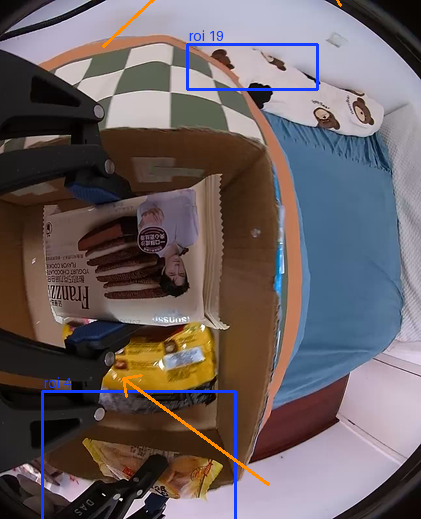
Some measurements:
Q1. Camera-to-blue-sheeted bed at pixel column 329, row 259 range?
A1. 63.6 cm

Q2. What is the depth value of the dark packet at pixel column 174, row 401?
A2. 15.6 cm

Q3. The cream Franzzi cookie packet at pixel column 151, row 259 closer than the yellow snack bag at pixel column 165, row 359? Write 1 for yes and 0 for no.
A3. 1

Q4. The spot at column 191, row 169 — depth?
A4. 11.6 cm

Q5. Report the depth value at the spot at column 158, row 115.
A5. 17.0 cm

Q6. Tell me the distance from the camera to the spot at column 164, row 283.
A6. 8.5 cm

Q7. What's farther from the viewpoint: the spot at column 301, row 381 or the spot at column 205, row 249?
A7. the spot at column 301, row 381

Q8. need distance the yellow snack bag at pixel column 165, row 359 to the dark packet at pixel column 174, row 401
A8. 4.8 cm

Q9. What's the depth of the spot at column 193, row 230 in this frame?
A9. 8.4 cm

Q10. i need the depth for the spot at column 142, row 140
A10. 8.8 cm

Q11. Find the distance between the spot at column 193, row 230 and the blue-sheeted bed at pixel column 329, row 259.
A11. 73.8 cm

